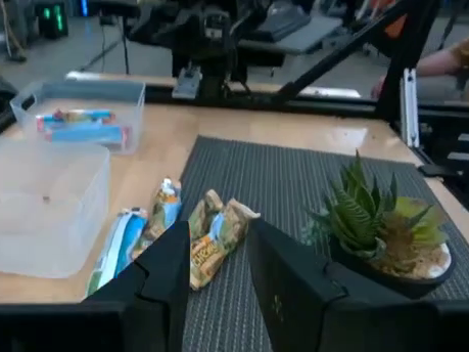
- approach-axis distance from fingertips to the loose bars at x=216, y=252 (metres): 0.203
- tool-frame up/down offset to the loose bars at x=216, y=252 (metres): down by 0.144
